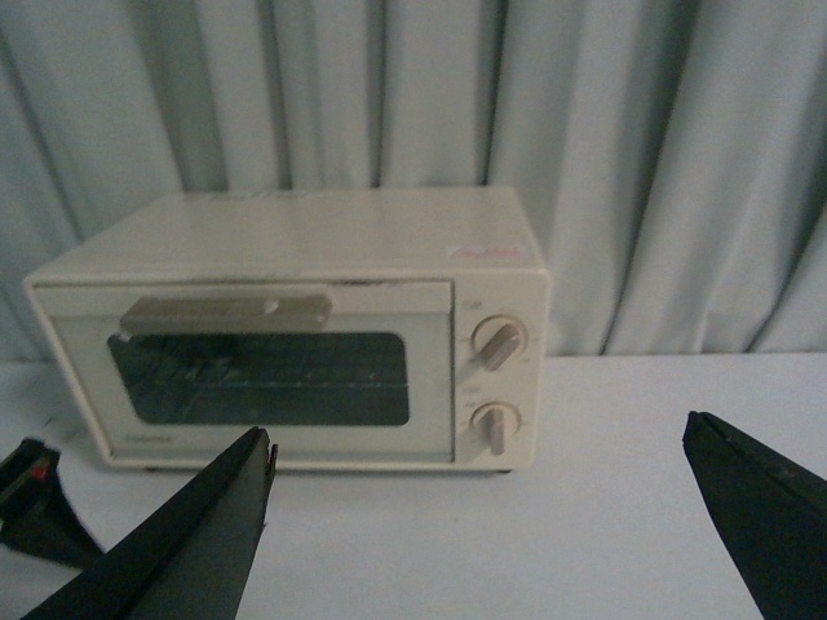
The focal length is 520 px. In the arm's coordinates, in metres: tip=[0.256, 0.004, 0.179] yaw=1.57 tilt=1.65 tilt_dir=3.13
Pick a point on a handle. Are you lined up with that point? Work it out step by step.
Handle: at (242, 315)
Going straight down, the gripper lands: below the picture
Gap right in the picture ≈ -0.118 m
Gap up in the picture ≈ 0.211 m
Picture right, in the arm's axes = (cos(yaw), sin(yaw)) = (cos(1.57), sin(1.57)) = (0.001, 1.000)
Picture up, in the arm's axes = (-sin(yaw), cos(yaw)) = (-1.000, 0.001)
Move = gap right × picture right + gap up × picture up = -0.118 × (0.001, 1.000) + 0.211 × (-1.000, 0.001) = (-0.211, -0.118) m
New position = tip + move = (0.256, 0.004) + (-0.211, -0.118) = (0.045, -0.114) m
Length of the move = √((-0.211)² + (-0.118)²) = 0.242 m
Lined up (within 0.02 m)? 0.242 ≥ 0.02, so no
